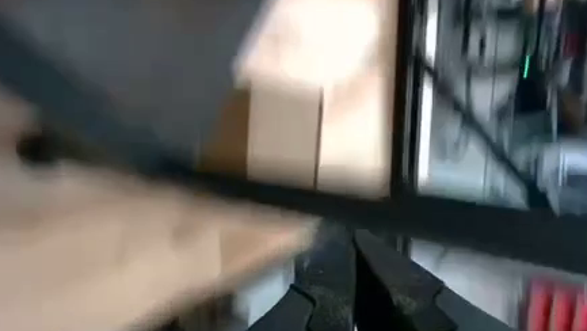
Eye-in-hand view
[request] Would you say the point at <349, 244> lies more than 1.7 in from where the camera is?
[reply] Yep
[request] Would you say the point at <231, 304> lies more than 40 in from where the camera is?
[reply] Nope
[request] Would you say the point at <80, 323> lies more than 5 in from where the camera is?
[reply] Yep
